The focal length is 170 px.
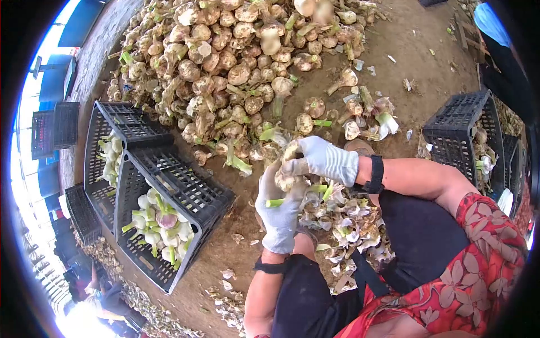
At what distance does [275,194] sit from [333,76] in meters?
0.378

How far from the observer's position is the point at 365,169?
24.4cm

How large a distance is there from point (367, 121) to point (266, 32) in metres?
0.369

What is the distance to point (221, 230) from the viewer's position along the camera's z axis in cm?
55.9

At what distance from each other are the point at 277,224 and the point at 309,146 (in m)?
0.138

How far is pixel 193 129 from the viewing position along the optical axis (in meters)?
0.421

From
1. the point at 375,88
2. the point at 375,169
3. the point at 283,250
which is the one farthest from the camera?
the point at 375,88

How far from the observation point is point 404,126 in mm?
436

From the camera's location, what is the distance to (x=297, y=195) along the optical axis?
27.3cm

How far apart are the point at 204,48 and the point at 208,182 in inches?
14.76

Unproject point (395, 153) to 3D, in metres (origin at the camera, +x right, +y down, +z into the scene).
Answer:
(0.379, -0.040, 0.459)

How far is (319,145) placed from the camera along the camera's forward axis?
271mm

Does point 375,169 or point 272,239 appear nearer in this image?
point 375,169

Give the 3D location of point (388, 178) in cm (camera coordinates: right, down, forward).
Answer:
(17.6, 2.1, 23.3)

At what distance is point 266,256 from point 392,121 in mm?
465

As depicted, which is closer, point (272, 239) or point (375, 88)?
point (272, 239)

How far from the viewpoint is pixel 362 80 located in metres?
0.430

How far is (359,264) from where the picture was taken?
0.352 metres

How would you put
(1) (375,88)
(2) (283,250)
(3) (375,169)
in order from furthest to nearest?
(1) (375,88) > (2) (283,250) > (3) (375,169)

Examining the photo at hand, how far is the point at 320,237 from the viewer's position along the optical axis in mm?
534

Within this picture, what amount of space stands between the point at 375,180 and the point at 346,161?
5.9 centimetres

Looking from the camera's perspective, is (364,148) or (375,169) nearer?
(375,169)

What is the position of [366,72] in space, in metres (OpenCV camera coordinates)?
(0.274, -0.286, 0.424)
